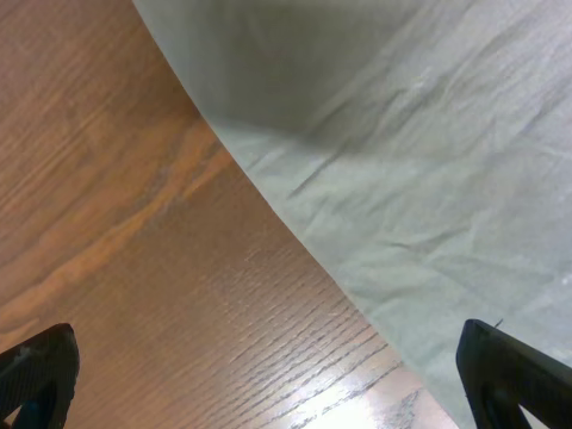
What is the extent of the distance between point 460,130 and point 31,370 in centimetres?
21.4

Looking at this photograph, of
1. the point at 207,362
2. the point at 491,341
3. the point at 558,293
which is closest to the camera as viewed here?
the point at 491,341

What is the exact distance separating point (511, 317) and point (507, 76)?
5.12 inches

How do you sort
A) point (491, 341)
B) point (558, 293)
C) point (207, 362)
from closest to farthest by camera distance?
point (491, 341) → point (558, 293) → point (207, 362)

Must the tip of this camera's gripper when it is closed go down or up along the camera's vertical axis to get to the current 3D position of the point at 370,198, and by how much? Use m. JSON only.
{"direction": "up", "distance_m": 0.044}

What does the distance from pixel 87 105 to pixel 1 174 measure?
0.277 feet

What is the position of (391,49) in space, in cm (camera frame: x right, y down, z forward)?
(5.6, -8.7, 20.6)

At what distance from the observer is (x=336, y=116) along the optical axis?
0.224 metres

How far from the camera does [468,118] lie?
0.211 metres

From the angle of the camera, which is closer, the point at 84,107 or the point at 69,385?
the point at 69,385

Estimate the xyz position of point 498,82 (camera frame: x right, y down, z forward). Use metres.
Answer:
(0.110, -0.069, 0.206)

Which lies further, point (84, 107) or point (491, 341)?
point (84, 107)

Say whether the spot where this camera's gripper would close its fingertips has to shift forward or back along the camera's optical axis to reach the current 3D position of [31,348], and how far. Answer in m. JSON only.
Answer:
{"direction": "back", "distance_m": 0.017}

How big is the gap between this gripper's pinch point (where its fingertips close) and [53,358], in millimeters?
48

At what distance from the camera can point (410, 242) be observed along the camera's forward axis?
0.741 feet

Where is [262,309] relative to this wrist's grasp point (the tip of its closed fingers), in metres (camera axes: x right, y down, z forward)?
(-0.009, 0.026, 0.151)

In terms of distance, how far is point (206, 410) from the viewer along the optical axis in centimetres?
25.2

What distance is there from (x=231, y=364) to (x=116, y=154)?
16.0 cm

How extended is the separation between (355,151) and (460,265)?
0.087m

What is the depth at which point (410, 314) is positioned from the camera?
23.0cm

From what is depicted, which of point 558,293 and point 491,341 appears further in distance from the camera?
point 558,293

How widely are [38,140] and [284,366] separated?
23.0 centimetres

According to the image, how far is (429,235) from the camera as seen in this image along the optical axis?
0.734 ft

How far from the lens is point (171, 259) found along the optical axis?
253mm

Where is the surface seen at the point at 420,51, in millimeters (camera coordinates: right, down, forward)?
(70, -85, 204)

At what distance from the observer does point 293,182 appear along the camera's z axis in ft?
0.769

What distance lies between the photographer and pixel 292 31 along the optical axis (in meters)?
0.227
